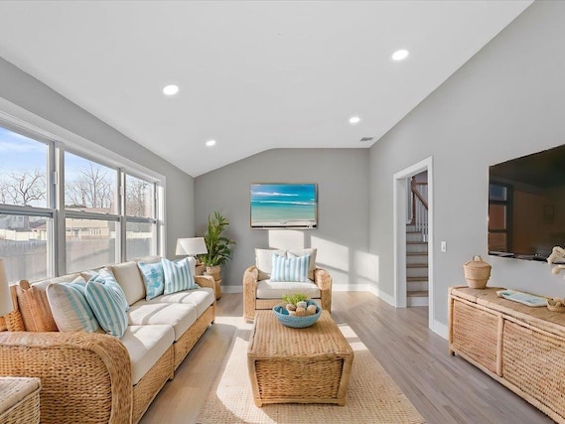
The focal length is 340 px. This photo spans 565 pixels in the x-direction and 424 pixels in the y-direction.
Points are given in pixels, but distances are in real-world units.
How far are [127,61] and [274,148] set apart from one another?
4294 mm

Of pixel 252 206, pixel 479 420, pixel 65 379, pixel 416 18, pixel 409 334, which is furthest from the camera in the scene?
pixel 252 206

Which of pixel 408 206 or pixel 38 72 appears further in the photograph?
pixel 408 206

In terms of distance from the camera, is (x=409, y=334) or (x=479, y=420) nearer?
(x=479, y=420)

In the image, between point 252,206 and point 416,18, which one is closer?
point 416,18

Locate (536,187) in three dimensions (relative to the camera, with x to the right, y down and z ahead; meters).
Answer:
(1.85, -0.18, 2.51)

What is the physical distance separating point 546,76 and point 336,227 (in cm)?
445

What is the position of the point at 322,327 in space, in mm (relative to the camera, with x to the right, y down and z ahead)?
(335, 973, 2893)

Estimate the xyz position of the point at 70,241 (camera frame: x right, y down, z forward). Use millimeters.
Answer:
(-1898, 266, 3030)

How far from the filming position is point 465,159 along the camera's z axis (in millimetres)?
3555

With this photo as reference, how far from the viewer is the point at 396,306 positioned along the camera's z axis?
528 cm

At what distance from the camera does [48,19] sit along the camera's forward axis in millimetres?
1945

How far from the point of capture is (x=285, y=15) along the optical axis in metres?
2.47

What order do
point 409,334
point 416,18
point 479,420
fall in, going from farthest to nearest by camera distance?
1. point 409,334
2. point 416,18
3. point 479,420

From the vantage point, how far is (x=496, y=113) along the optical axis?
3.10 meters

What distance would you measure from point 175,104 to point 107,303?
207 centimetres

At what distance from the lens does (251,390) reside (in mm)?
2583

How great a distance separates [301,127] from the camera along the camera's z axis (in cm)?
534

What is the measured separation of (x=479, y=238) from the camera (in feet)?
10.9

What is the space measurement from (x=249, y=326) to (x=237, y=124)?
2.67 metres

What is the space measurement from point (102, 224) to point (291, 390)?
2569mm

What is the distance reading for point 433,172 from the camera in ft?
13.7

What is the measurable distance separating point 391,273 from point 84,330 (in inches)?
178
